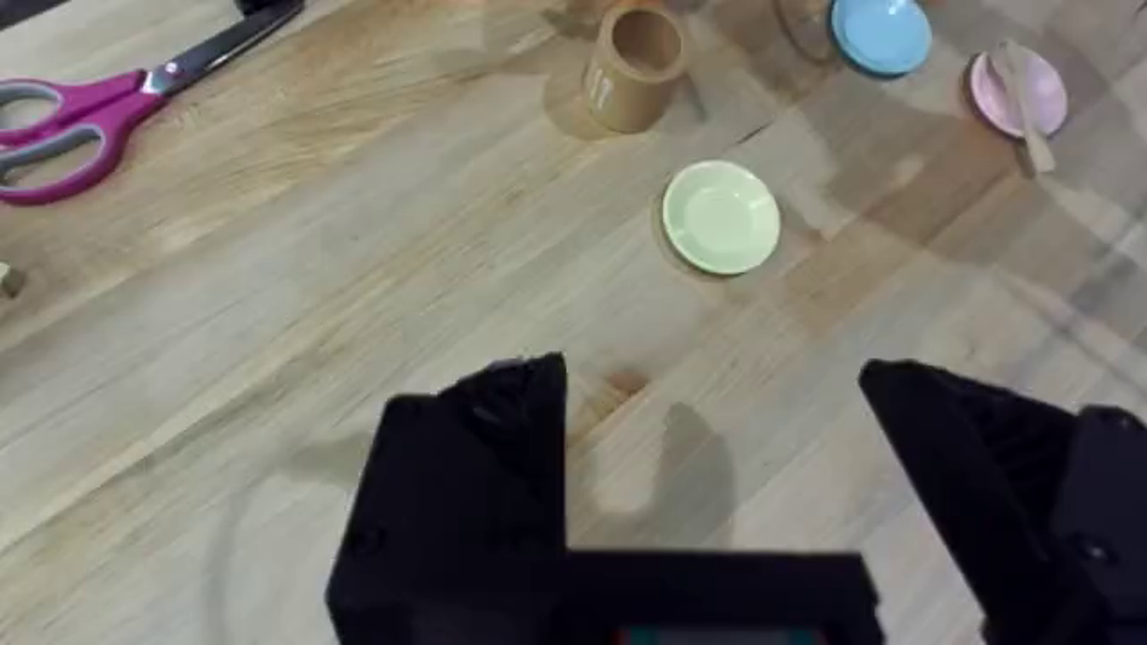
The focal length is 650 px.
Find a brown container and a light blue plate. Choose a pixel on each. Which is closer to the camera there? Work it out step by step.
Brown container: at (638, 61), depth ≈ 42.2 cm
Light blue plate: at (882, 29), depth ≈ 49.1 cm
Comparison: 42.2 < 49.1
Closer: brown container
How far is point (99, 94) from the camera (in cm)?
37.9
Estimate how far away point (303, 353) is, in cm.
37.2
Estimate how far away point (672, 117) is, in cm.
45.0
